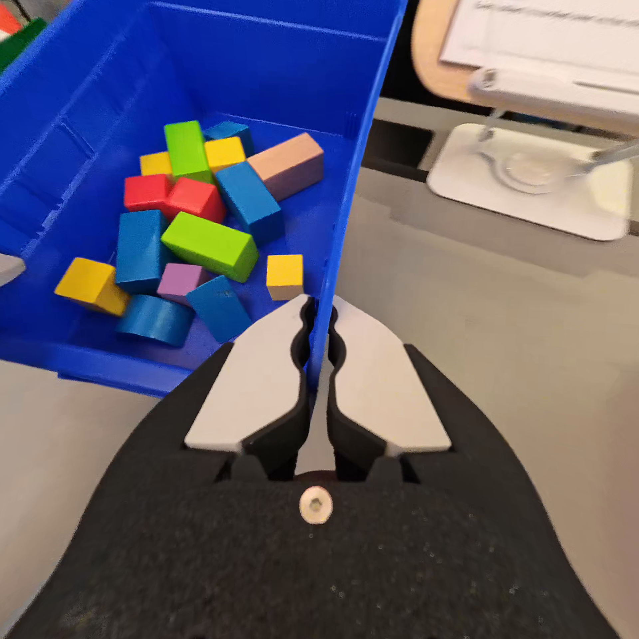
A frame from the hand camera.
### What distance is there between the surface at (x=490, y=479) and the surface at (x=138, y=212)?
It's about 25.3 cm.

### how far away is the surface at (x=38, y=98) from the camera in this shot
Maybe 15.8 cm.

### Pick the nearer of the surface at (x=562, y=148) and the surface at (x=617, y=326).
That's the surface at (x=617, y=326).

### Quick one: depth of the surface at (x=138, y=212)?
Around 20.2 cm.

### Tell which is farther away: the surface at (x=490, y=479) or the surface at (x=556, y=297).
The more distant is the surface at (x=556, y=297).

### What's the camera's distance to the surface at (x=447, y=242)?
Approximately 31.6 cm.

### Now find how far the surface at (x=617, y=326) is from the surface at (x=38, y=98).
approx 48.7 cm

